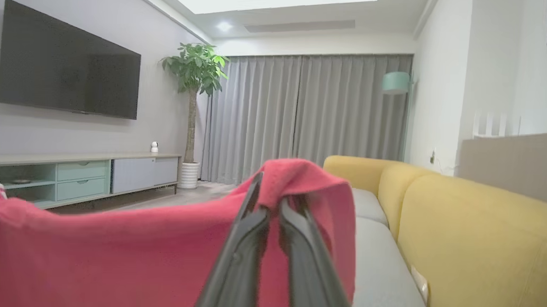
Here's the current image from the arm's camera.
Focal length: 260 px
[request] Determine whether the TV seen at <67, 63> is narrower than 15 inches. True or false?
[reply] false
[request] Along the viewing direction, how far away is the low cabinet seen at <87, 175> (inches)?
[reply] 83.0 inches
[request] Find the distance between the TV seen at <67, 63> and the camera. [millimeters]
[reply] 2086 millimeters
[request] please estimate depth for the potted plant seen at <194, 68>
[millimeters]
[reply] 3317 millimeters
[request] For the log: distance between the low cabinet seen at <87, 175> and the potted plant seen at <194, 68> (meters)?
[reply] 1.839 meters
